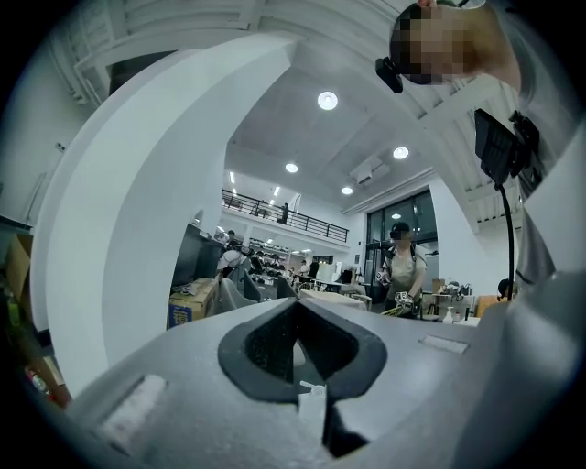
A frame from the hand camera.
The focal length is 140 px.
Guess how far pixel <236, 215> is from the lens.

~5.73 m

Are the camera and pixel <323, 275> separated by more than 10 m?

no

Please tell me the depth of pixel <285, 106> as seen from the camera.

~3.66 m

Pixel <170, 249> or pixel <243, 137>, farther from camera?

pixel <243, 137>

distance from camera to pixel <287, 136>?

~4.71 m

